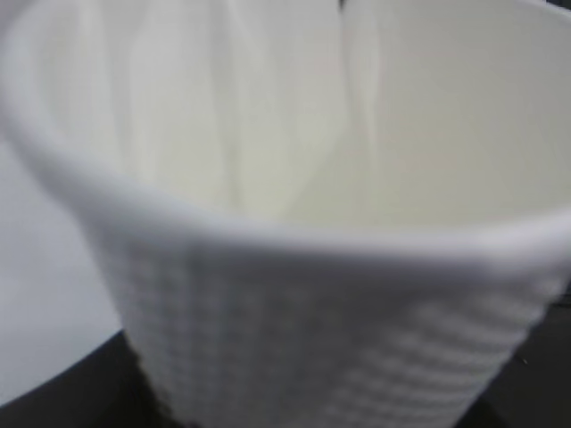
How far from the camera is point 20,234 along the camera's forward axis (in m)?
0.51

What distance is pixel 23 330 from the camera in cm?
39.5

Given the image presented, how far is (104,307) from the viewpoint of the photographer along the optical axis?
41.6 cm

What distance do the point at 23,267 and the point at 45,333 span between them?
0.344ft

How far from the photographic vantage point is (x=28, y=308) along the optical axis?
0.42 metres

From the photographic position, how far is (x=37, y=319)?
40.6 cm

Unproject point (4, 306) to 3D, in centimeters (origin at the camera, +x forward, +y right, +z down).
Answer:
(41.9, -26.6, 10.1)

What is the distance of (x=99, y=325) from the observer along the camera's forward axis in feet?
1.30

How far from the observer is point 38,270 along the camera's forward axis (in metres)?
0.46

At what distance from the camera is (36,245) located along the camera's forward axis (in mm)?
493

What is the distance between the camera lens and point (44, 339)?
38.7cm

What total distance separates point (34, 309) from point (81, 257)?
7.6 centimetres

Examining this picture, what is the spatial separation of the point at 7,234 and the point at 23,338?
174 millimetres

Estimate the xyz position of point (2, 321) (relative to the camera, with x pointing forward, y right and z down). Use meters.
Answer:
(0.403, -0.258, 0.111)

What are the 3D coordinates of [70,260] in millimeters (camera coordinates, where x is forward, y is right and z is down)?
(473, -229, 65)
